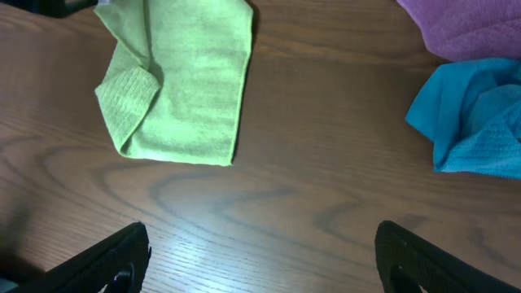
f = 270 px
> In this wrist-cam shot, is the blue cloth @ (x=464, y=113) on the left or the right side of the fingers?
Right.
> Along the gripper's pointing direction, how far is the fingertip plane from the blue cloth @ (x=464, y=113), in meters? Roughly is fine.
0.20 m.
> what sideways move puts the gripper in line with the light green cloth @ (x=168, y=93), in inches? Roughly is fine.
5 in to the left.
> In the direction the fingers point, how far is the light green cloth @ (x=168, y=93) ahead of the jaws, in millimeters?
319 mm.
